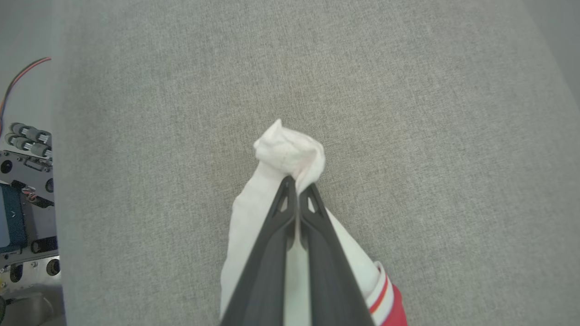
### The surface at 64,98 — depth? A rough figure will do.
Approximately 20 centimeters.

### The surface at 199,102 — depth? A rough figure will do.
Approximately 18 centimeters.

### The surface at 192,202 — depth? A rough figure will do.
Approximately 16 centimeters.

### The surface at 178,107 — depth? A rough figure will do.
Approximately 18 centimeters.

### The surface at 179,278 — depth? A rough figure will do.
Approximately 16 centimeters.

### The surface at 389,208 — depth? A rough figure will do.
Approximately 16 centimeters.

